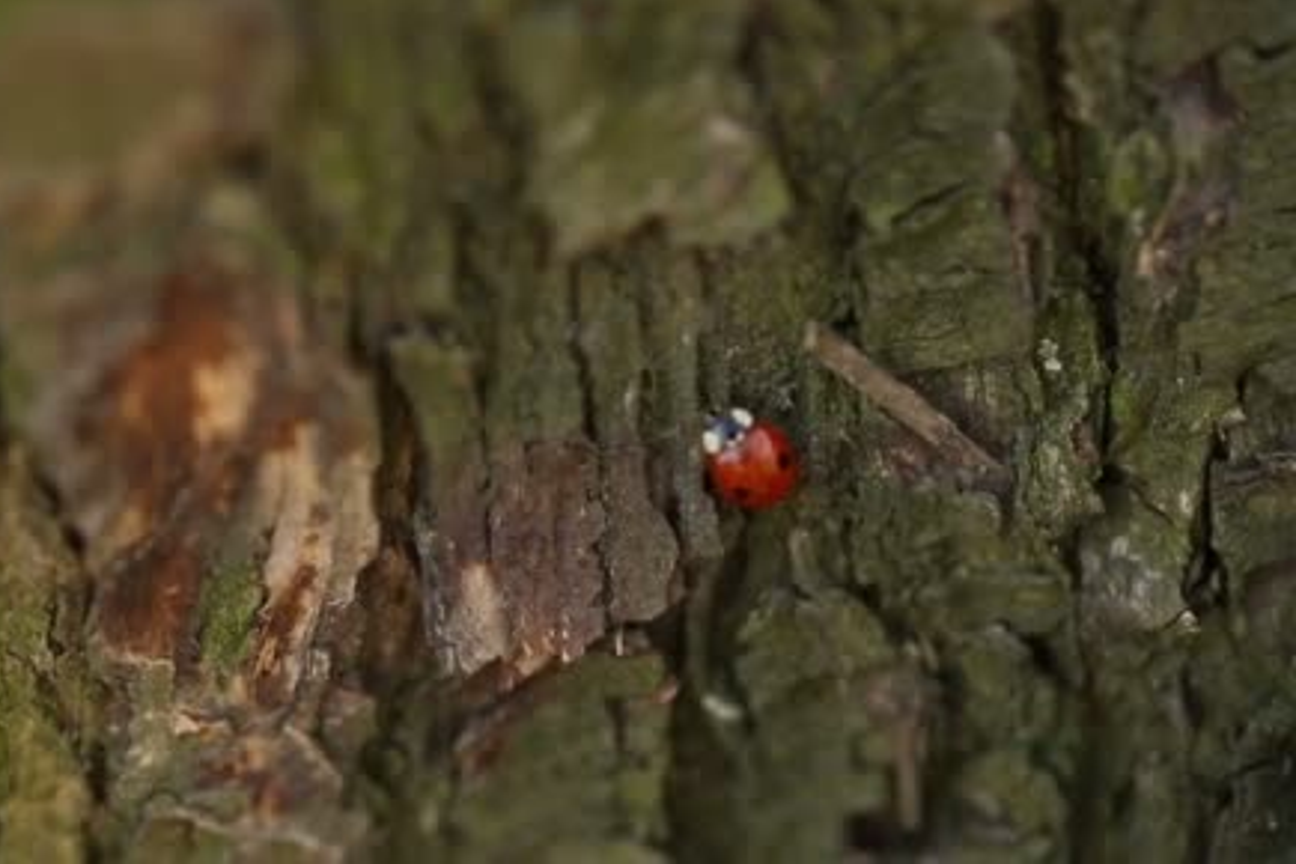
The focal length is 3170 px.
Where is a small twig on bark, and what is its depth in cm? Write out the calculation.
Position in the image: (904, 403)
Endpoints: (805, 329), (1008, 484)
Span in the image = √((1008 - 805)² + (484 - 329)²) = 255 px
Real span ≈ 1.4 cm
Depth = focal length × real span / span in the image = 3170 × 1.4 / 255 = 17.4 cm
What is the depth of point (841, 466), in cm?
17.5
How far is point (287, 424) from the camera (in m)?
0.157
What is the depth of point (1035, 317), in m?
0.173
